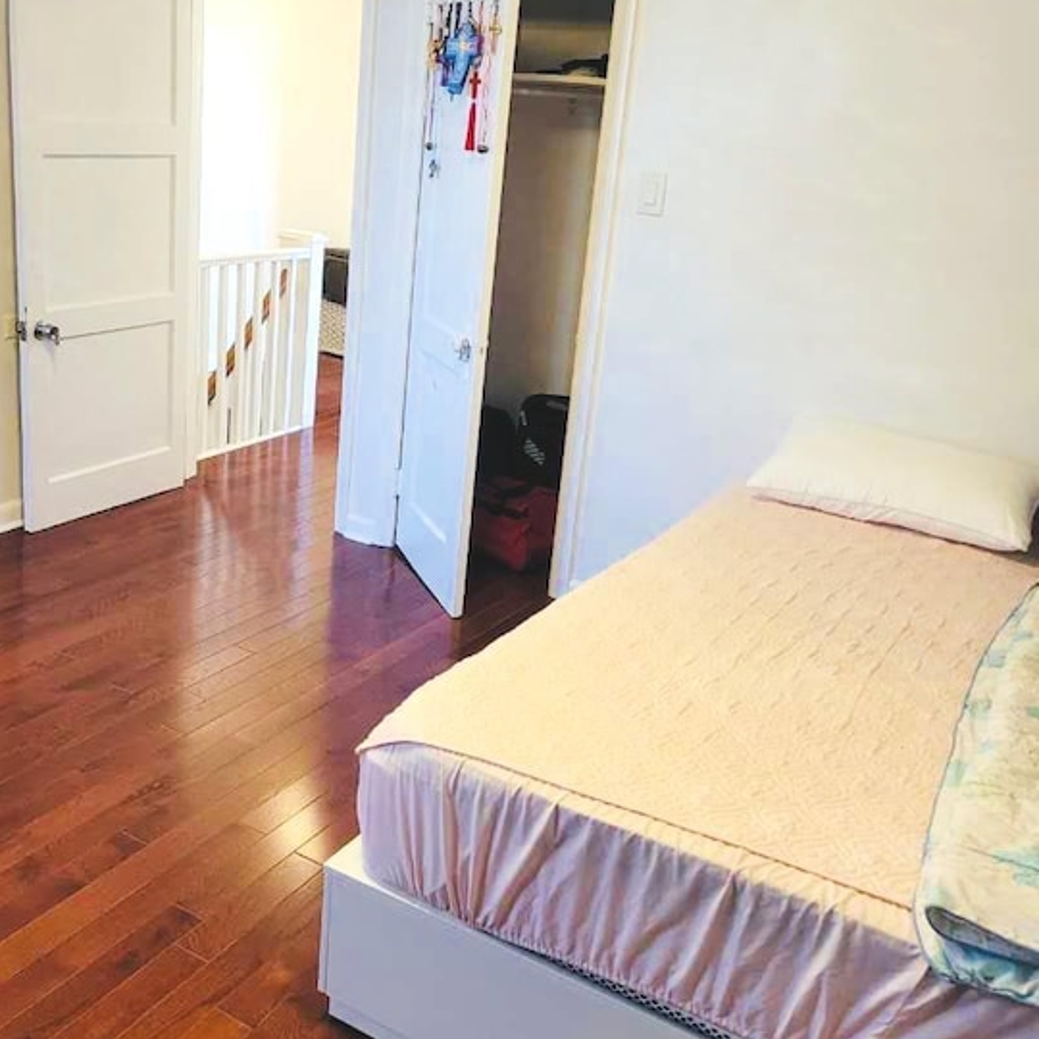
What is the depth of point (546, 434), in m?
4.434
